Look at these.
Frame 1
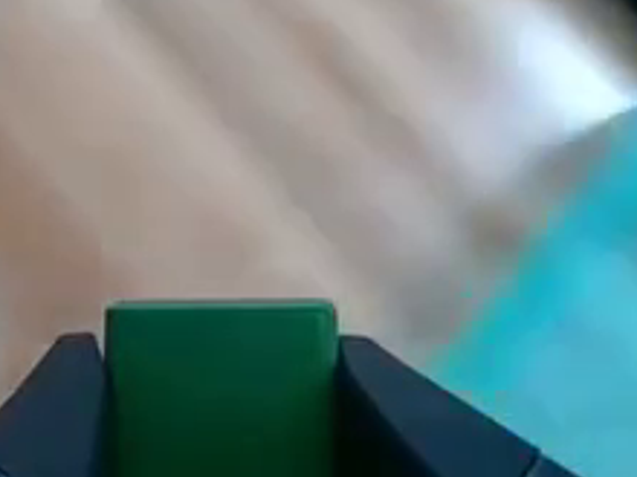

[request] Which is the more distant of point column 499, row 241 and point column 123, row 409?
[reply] point column 499, row 241
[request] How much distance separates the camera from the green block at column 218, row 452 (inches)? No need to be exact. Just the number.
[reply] 4
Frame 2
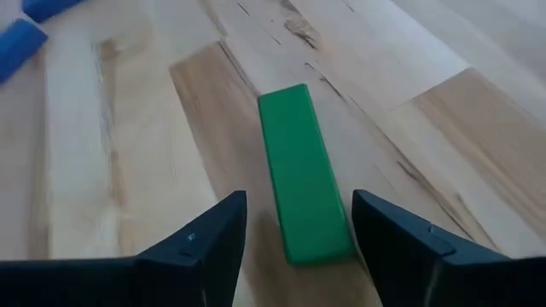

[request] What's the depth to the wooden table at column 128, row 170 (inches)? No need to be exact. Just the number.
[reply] 6
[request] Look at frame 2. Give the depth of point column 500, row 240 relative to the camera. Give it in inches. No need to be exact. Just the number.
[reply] 4
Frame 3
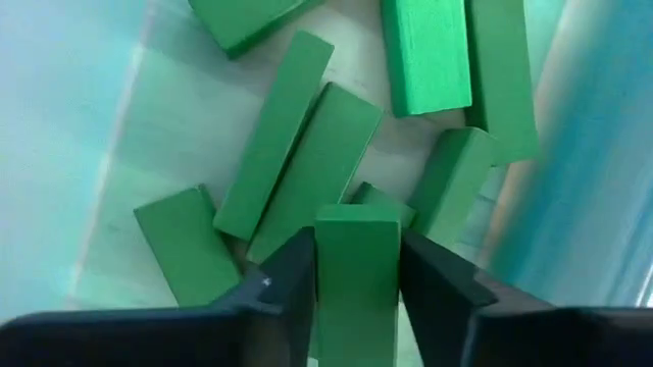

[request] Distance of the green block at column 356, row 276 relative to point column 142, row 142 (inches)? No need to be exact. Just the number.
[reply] 4
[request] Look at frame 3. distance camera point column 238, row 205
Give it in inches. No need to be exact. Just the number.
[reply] 5
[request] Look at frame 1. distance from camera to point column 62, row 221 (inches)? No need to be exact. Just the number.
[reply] 11
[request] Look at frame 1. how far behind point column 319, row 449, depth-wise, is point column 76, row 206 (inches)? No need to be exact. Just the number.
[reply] 7
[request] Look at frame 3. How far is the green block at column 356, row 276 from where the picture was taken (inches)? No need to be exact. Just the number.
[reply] 4
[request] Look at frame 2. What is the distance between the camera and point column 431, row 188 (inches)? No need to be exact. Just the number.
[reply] 4
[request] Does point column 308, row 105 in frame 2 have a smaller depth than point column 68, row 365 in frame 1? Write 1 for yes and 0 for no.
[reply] 0
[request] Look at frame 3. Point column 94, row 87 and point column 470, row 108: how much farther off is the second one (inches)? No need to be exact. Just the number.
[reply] 1
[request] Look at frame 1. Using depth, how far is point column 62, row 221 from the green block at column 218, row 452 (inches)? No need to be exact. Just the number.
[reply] 7
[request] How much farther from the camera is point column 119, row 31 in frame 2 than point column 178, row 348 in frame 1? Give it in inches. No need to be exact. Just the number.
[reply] 4
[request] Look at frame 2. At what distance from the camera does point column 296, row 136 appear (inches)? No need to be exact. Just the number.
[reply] 5
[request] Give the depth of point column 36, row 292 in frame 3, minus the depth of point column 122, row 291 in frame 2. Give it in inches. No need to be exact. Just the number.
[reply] 4
